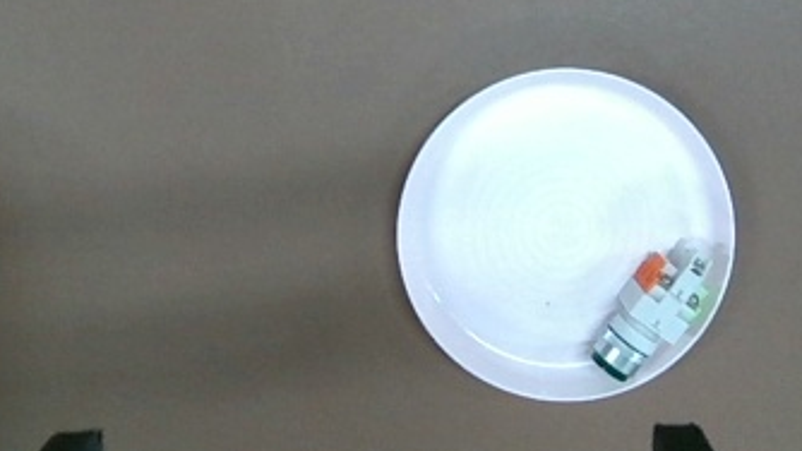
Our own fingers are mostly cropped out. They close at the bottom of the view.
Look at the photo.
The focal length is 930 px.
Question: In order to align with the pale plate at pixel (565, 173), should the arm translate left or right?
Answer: Right

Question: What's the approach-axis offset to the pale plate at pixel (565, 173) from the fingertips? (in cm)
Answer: 35.7 centimetres

